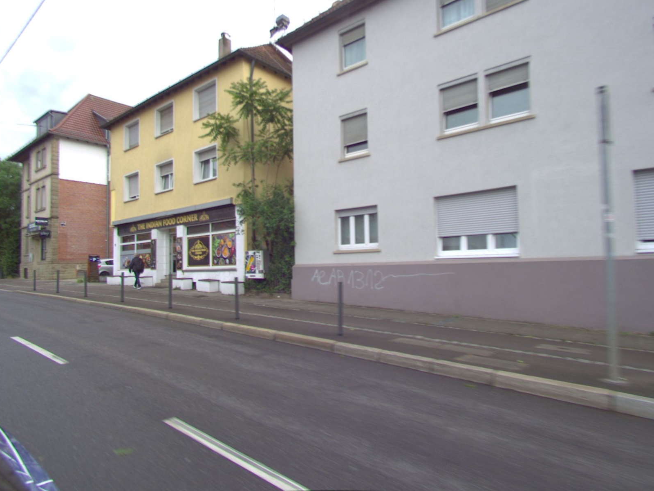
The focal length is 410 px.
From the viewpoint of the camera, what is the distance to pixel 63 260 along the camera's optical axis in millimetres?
31423

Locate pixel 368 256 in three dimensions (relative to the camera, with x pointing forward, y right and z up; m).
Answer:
(12.39, 1.29, -0.32)

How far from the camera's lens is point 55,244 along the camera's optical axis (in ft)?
102

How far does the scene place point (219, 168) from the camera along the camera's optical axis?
17213mm

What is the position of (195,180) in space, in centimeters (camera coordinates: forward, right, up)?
(1858, -594, 287)

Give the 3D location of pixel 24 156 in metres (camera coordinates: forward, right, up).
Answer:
(35.82, -26.19, 7.50)

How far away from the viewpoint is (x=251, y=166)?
54.2 feet

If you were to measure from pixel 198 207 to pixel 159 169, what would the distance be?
474cm

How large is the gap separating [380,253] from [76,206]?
29421 millimetres

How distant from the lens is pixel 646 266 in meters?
7.93

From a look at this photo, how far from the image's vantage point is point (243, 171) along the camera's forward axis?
53.2 ft

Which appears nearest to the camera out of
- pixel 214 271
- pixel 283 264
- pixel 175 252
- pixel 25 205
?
pixel 283 264

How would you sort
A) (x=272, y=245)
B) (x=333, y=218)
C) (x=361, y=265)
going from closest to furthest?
(x=361, y=265) → (x=333, y=218) → (x=272, y=245)

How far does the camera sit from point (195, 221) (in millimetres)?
18514

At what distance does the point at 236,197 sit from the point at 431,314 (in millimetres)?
8897

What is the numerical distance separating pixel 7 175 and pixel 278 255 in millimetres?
41818

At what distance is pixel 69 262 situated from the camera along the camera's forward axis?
31.6 m

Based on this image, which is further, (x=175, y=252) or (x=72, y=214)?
(x=72, y=214)

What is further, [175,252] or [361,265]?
[175,252]

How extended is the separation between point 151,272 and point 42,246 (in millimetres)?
18400

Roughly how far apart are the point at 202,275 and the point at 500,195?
12.8m

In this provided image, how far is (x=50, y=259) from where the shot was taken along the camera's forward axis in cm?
3090

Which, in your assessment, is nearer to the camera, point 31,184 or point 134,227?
point 134,227
